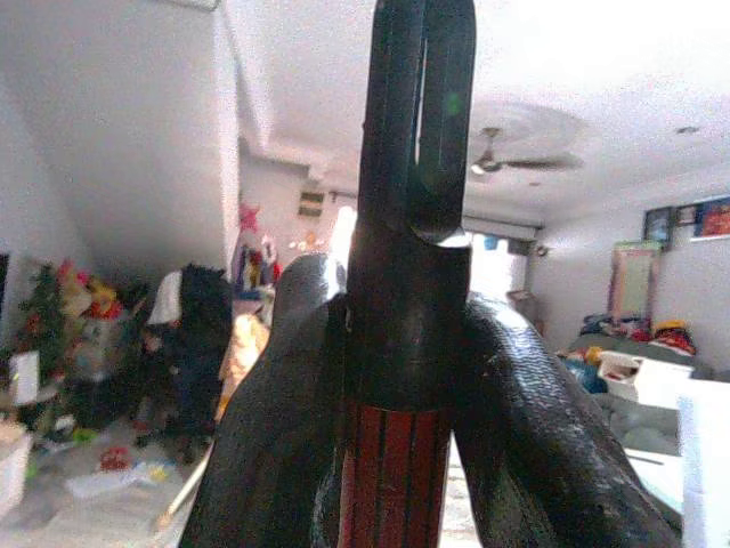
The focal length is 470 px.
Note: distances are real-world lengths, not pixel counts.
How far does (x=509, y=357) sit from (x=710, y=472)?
3.469 feet

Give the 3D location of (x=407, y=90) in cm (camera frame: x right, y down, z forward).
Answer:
(0.6, -2.8, 7.1)

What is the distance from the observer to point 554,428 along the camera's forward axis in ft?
0.19

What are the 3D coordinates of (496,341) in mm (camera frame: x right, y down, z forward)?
(20, 11, 74)

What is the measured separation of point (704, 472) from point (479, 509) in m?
1.05

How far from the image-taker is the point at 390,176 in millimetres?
73

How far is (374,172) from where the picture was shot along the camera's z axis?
75 mm

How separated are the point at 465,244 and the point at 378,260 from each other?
0.01 metres

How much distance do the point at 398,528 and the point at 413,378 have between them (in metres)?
0.03

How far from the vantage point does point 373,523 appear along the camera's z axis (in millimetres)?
88

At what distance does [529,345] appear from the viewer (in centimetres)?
7.2

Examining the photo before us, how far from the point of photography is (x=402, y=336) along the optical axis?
0.252 ft

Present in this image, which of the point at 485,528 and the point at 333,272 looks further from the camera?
the point at 333,272

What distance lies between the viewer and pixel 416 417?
0.08 m

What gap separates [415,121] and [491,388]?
42mm

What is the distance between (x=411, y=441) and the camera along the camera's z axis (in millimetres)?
82

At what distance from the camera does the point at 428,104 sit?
0.237 ft

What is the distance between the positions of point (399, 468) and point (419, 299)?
32 millimetres

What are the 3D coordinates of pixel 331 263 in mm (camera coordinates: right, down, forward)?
(-7, -2, 91)
